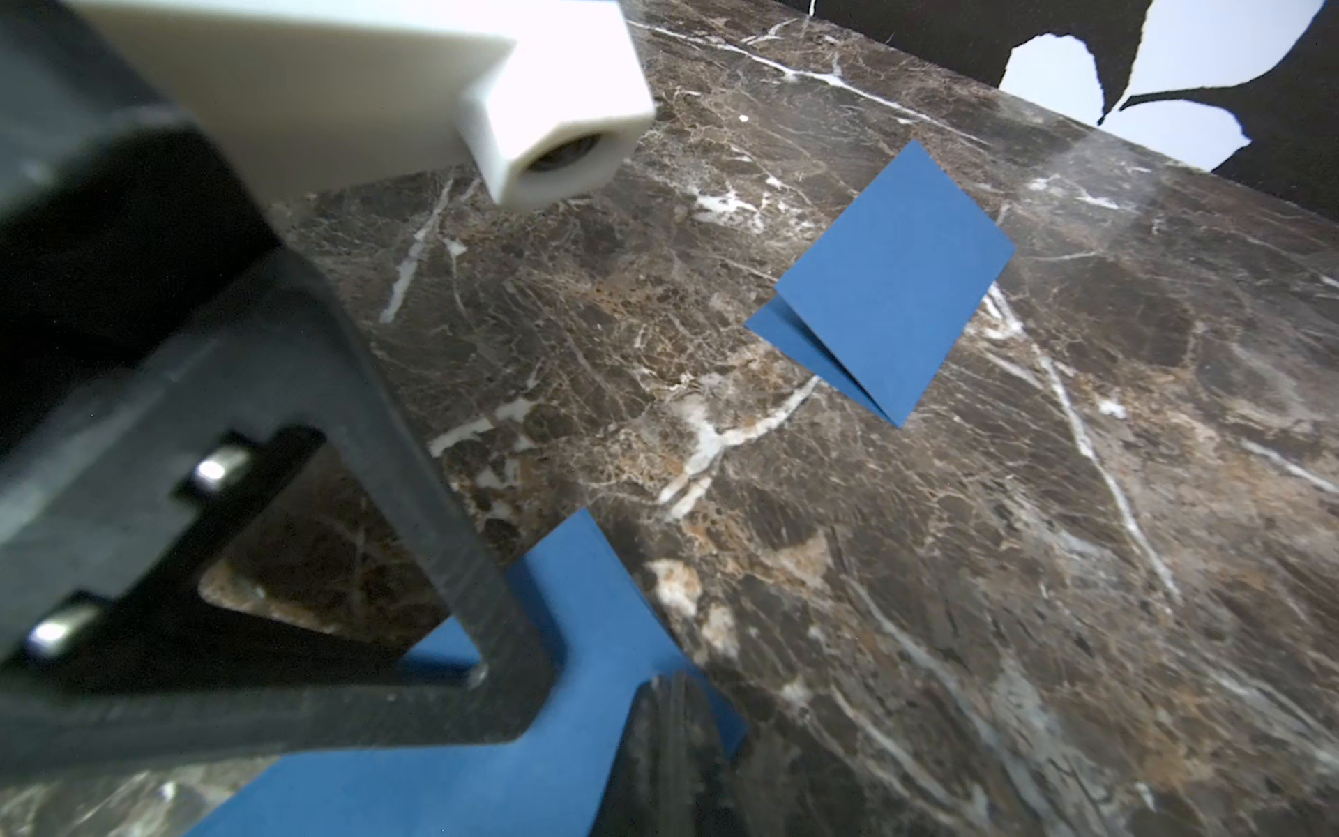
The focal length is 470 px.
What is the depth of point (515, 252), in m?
0.182
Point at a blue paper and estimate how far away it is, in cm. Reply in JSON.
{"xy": [867, 315], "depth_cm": 15.5}
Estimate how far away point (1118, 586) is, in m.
0.125
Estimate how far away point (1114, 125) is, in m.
0.301
